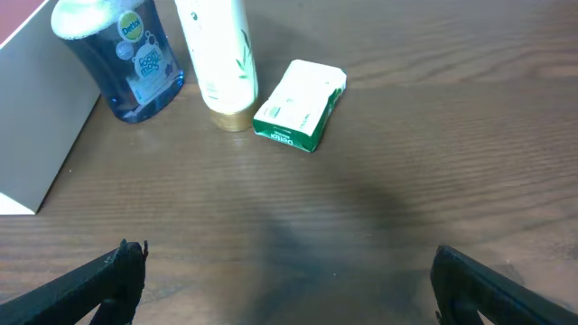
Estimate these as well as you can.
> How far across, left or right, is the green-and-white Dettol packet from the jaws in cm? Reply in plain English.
Taken left-right from the claw, the green-and-white Dettol packet is located 0.2 cm to the right.
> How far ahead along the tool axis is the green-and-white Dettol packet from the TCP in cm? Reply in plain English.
The approach depth from the fingertips to the green-and-white Dettol packet is about 15.8 cm.
